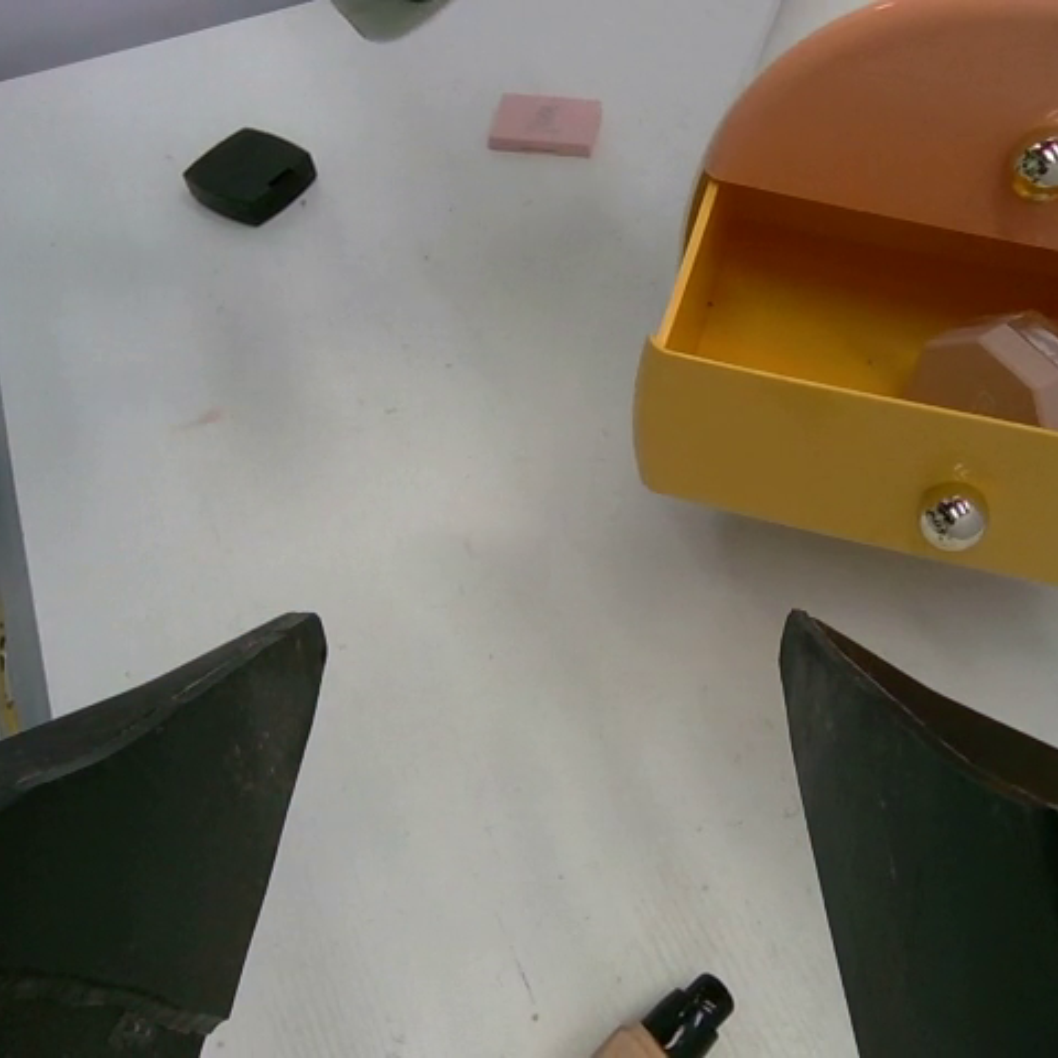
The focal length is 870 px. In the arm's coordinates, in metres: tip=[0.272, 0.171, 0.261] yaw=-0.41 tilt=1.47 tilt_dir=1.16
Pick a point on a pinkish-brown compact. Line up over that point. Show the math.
Pinkish-brown compact: pixel (1039, 373)
Going straight down, the gripper lands at: (568, 909)
Offset right in the image ≈ 0.156 m
Offset up in the image ≈ 0.138 m
Image right, in the arm's axes = (cos(yaw), sin(yaw)) = (cos(-0.41), sin(-0.41)) = (0.917, -0.399)
Image up, in the arm's axes = (-sin(yaw), cos(yaw)) = (0.399, 0.917)
Move = offset right × image right + offset up × image up = 0.156 × (0.917, -0.399) + 0.138 × (0.399, 0.917) = (0.198, 0.064) m
Goal = tip + move = (0.272, 0.171) + (0.198, 0.064) = (0.470, 0.235) m
Distance to move = √(0.198² + 0.064²) = 0.208 m
Lined up to begin with (within 0.02 m)? 0.208 ≥ 0.02, so no
